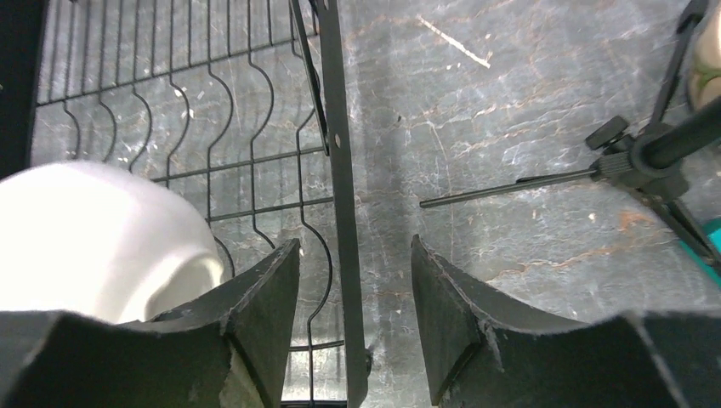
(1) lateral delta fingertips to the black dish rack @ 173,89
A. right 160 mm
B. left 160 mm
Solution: B
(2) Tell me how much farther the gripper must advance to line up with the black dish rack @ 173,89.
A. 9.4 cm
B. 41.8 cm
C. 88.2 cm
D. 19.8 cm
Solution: D
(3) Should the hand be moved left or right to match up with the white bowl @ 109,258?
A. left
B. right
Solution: A
